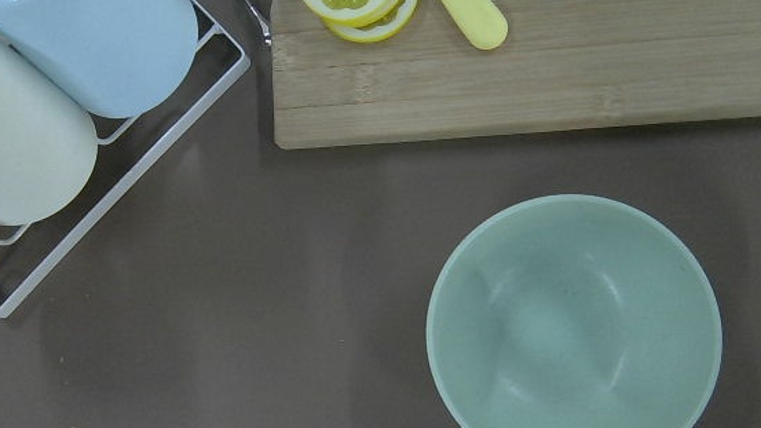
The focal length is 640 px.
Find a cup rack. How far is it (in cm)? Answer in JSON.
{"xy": [32, 248], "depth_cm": 40.5}
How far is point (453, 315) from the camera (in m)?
0.336
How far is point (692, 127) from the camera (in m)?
0.356
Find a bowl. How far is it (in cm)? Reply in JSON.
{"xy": [575, 322], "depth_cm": 35.9}
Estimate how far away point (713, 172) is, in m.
0.353
